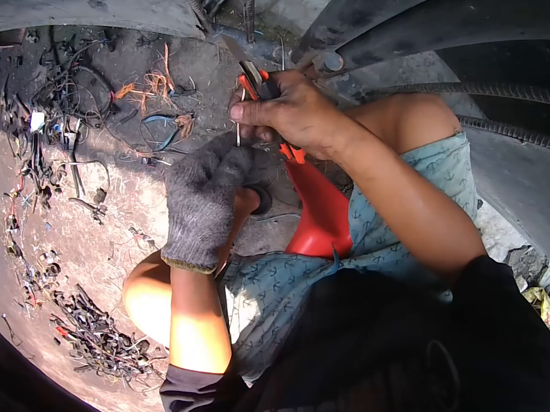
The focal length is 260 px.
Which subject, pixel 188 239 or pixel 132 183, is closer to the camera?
pixel 188 239

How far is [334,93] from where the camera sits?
525 mm

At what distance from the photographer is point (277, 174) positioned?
75.8cm

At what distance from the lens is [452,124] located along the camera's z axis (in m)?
0.26

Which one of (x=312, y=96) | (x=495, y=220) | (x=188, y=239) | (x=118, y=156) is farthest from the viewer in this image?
(x=495, y=220)

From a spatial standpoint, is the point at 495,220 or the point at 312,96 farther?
the point at 495,220

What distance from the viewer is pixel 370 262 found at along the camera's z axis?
338 mm

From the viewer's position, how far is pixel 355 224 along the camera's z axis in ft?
1.22

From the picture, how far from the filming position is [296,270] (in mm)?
378

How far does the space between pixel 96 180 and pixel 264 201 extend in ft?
1.81

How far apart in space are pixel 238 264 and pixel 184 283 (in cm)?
14.4

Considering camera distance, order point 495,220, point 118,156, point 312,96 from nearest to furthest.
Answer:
point 312,96 → point 118,156 → point 495,220

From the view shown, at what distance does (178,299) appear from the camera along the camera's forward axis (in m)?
0.26

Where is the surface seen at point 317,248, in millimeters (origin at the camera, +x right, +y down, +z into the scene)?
(63, 64, 387)

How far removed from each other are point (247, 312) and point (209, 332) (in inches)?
3.50

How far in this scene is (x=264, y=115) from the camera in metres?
0.21

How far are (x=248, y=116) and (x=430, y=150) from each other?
209 mm

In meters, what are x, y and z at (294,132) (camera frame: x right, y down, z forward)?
(0.016, -0.061, 0.210)

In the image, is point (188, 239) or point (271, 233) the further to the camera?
point (271, 233)

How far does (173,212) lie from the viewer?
238 mm

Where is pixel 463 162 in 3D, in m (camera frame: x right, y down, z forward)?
(0.235, -0.060, 0.264)

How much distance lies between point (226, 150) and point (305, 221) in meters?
0.21

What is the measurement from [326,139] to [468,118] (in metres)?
0.22
